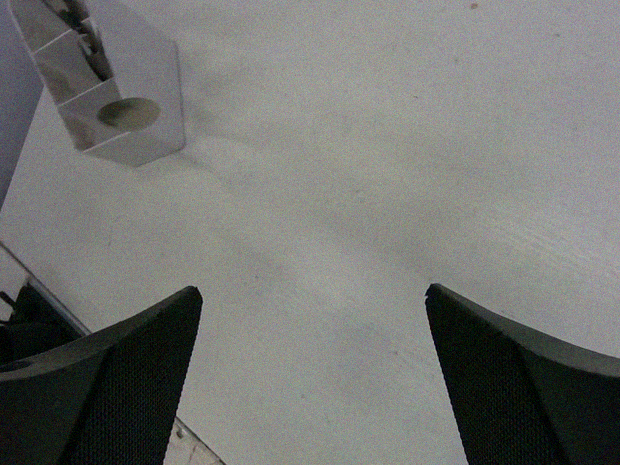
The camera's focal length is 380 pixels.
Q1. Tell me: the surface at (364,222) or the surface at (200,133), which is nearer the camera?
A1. The surface at (364,222).

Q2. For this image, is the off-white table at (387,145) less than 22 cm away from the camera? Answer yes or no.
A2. No.

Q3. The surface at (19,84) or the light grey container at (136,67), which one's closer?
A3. The light grey container at (136,67).

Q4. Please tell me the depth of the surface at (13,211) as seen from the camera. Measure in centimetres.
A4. Roughly 58.9 cm.

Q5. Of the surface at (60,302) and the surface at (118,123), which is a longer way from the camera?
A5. The surface at (60,302).

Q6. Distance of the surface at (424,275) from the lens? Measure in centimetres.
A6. Roughly 31.8 cm.

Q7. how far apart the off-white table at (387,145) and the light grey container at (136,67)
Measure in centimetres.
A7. Roughly 27.2 cm.

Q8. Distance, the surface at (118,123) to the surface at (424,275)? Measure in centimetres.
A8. Roughly 28.1 cm.

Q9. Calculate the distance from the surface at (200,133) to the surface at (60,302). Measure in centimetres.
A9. Roughly 32.0 cm.

